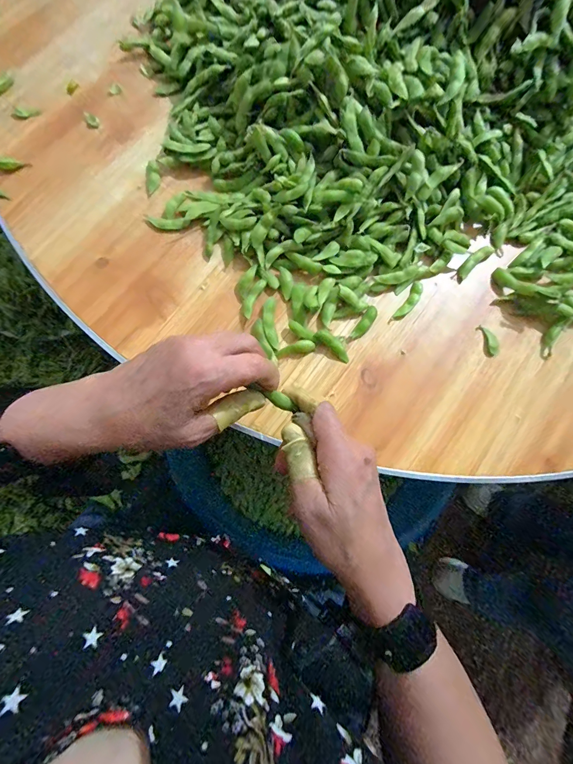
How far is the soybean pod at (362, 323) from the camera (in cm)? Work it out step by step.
Opposite edges: (374, 306), (350, 342)
Physical span: about 4.3 cm
Span in the image = sqrt((374 - 350)^2 + (342 - 306)^2) = 43 px
Focal length: about 340 px
Depth = focal length * physical span / span in the image = 340 * 4.3 / 43 = 34.0 cm
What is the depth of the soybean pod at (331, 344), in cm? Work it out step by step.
Opposite edges: (315, 332), (349, 359)
Physical span: about 4.3 cm
Span in the image = sqrt((349 - 315)^2 + (359 - 332)^2) = 43 px
Depth = focal length * physical span / span in the image = 340 * 4.3 / 43 = 34.0 cm
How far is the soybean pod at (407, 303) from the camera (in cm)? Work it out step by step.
Opposite edges: (421, 282), (397, 321)
Physical span: about 4.7 cm
Span in the image = sqrt((421 - 397)^2 + (321 - 282)^2) = 46 px
Depth = focal length * physical span / span in the image = 340 * 4.7 / 46 = 34.7 cm
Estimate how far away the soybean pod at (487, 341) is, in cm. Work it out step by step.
Opposite edges: (480, 325), (491, 358)
Physical span: about 3.4 cm
Span in the image = sqrt((491 - 480)^2 + (358 - 325)^2) = 35 px
Depth = focal length * physical span / span in the image = 340 * 3.4 / 35 = 33.0 cm
